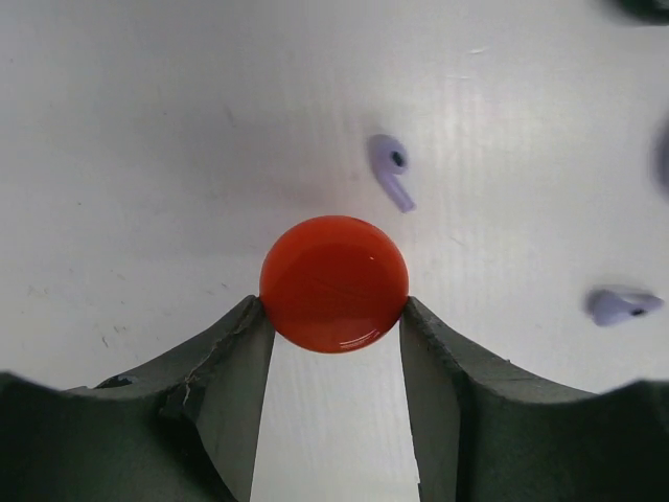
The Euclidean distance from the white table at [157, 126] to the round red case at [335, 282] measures 10 centimeters.
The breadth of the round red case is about 5 centimeters.
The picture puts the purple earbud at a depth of 16 centimeters.
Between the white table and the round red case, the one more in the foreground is the round red case.
